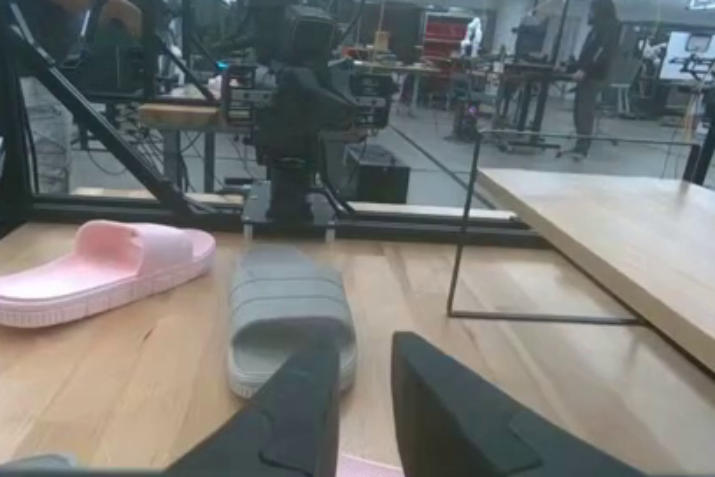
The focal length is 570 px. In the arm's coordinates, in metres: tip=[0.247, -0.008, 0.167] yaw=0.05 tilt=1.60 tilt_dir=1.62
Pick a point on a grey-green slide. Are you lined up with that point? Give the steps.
Grey-green slide: at (291, 313)
Where the gripper would land if lowered straight down: below the picture
Offset right in the picture ≈ -0.019 m
Offset up in the picture ≈ 0.298 m
Picture right, in the arm's axes = (cos(yaw), sin(yaw)) = (cos(0.05), sin(0.05)) = (0.999, 0.050)
Picture up, in the arm's axes = (-sin(yaw), cos(yaw)) = (-0.050, 0.999)
Move = offset right × picture right + offset up × picture up = -0.019 × (0.999, 0.050) + 0.298 × (-0.050, 0.999) = (-0.034, 0.297) m
New position = tip + move = (0.247, -0.008) + (-0.034, 0.297) = (0.213, 0.289) m
Distance to move = √((-0.034)² + 0.297²) = 0.299 m
Lined up (within 0.02 m)? 0.299 ≥ 0.02, so no
